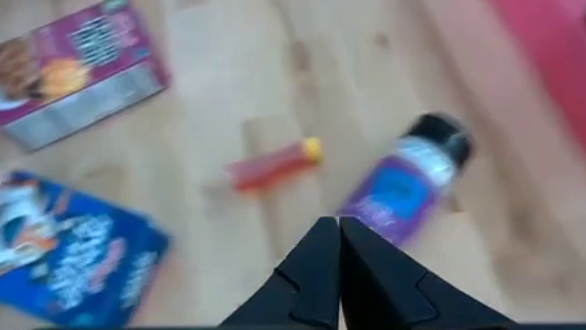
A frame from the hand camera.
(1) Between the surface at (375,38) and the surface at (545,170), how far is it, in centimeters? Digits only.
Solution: 16.4
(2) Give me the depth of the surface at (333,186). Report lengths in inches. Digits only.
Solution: 11.9
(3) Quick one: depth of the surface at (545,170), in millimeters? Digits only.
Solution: 297
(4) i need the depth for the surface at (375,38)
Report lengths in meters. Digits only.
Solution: 0.356
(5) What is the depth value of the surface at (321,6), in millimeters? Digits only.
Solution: 376
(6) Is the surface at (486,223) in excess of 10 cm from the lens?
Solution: yes
